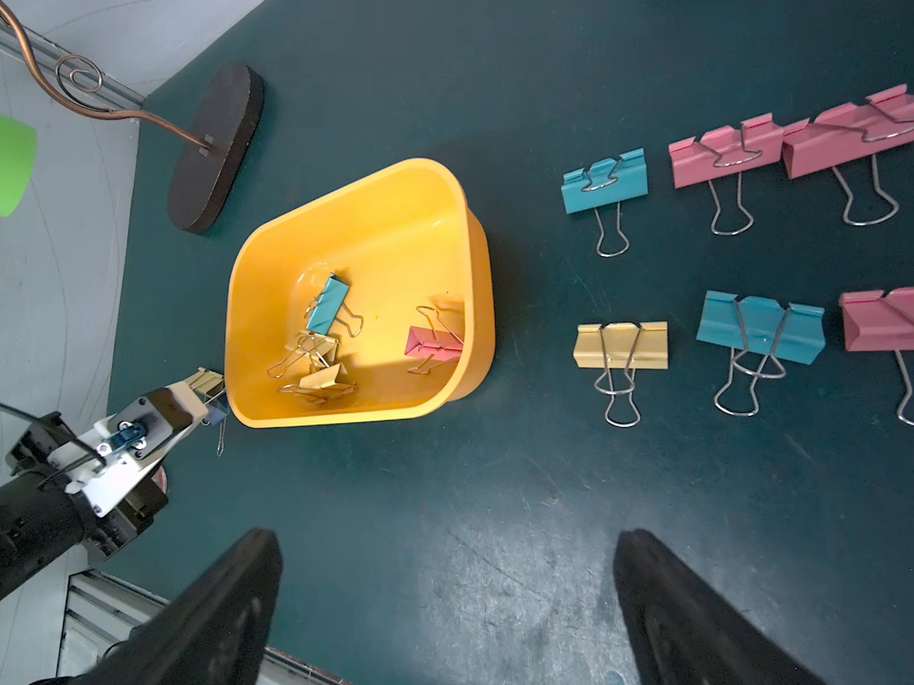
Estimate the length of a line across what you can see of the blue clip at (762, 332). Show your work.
Physical size ≈ 2.9 cm
Edges: (758, 353), (769, 298)
Size in the image = √((769 - 758)² + (353 - 298)²) = 56 px
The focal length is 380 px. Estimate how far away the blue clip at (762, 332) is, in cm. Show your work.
Distance from the camera = focal length · physical size / size in the image = 380 · 2.9 / 56 = 19.7 cm
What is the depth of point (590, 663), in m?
0.225
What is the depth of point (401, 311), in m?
0.330
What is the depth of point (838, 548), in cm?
18.4
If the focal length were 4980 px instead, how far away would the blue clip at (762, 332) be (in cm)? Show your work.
Distance from the camera = focal length · physical size / size in the image = 4980 · 2.9 / 56 = 257.9 cm
